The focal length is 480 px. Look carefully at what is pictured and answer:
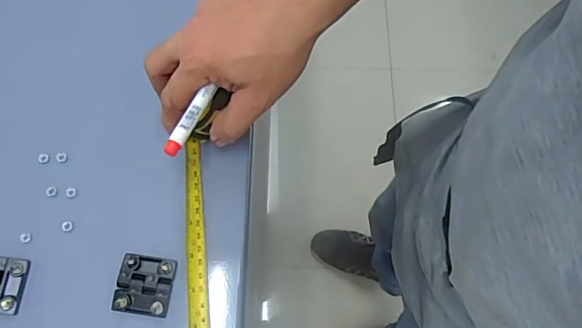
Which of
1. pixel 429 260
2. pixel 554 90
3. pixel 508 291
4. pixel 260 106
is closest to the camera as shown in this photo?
pixel 554 90

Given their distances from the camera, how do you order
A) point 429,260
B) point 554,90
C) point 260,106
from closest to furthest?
1. point 554,90
2. point 260,106
3. point 429,260

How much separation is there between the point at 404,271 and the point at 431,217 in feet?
0.340

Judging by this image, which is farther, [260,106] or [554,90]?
[260,106]

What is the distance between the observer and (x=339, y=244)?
1216 millimetres

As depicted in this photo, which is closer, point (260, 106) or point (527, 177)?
point (527, 177)

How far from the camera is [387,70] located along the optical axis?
1.472 meters

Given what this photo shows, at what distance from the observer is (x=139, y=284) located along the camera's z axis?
1.153ft

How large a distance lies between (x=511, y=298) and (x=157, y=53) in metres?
0.284

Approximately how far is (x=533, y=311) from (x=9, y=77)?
2.454 meters

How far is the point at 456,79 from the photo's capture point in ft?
4.954

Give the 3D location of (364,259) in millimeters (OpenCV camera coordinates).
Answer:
(183, 238, 1211)

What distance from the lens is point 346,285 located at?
1.257m

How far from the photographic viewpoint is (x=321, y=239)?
1.217m

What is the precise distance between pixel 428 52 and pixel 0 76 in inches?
73.82

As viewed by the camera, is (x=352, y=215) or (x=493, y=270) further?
(x=352, y=215)

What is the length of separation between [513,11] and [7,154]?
2.139 m

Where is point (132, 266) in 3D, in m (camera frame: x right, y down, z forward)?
(-0.118, 0.076, 0.354)

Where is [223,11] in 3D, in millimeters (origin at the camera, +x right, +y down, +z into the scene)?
(-46, -104, 330)

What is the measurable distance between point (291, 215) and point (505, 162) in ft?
3.315

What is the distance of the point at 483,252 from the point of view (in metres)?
0.299

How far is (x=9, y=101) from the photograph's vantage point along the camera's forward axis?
2.212m

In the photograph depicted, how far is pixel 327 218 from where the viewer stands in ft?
4.238
